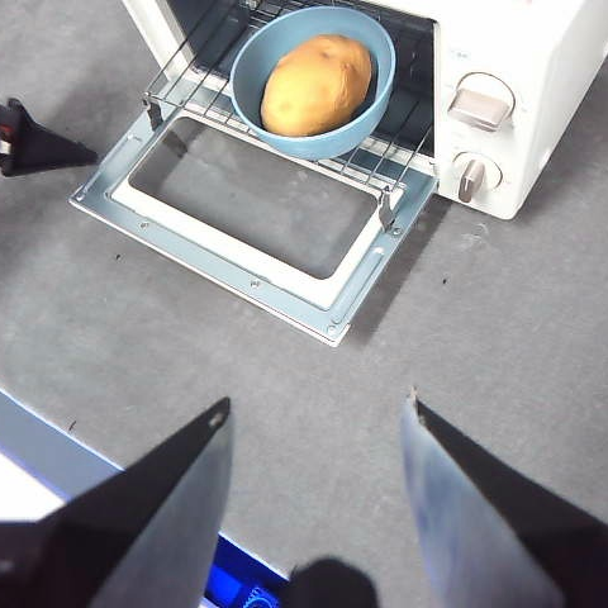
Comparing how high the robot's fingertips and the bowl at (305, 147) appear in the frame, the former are lower.
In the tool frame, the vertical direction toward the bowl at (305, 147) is up.
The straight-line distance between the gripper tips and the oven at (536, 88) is 27.2 centimetres.
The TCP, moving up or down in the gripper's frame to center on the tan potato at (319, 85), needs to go 6.9 centimetres up.
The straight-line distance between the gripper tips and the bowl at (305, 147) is 30.3 centimetres.
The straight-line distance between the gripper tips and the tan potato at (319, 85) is 32.9 centimetres.
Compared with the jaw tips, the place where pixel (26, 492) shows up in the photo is lower.
